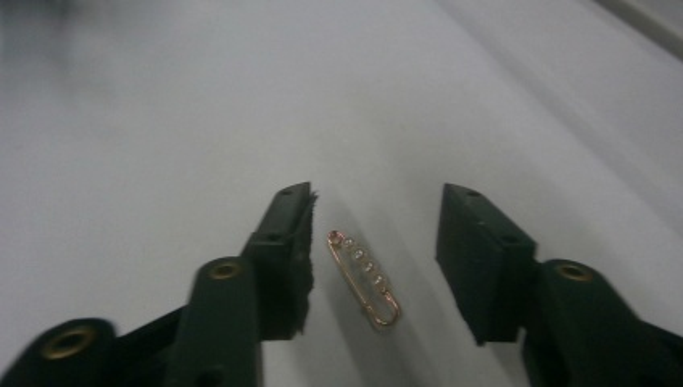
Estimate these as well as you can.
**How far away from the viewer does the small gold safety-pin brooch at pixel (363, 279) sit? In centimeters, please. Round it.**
12 cm

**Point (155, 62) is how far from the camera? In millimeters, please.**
186 mm

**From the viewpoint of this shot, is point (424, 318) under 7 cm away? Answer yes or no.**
No

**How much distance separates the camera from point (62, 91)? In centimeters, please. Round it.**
18 cm

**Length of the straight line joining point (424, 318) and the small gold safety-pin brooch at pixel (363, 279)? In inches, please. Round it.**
1 in

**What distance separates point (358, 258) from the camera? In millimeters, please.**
128 mm

